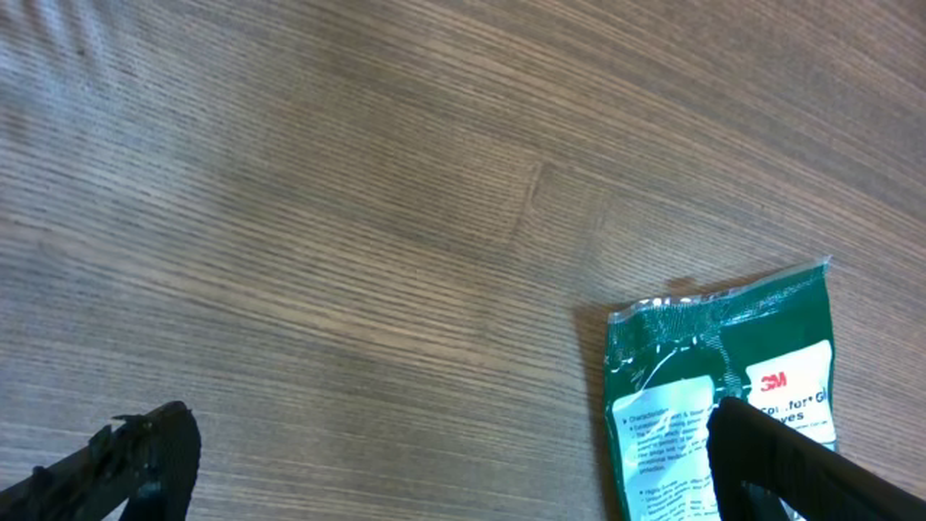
Input: What lateral offset do the fingertips have to make up to be aligned with the green package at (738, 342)? Roughly is fine.
Output: right by 13 cm
Input: remaining gripper advance to the green package? Roughly is fine.
Output: 12 cm
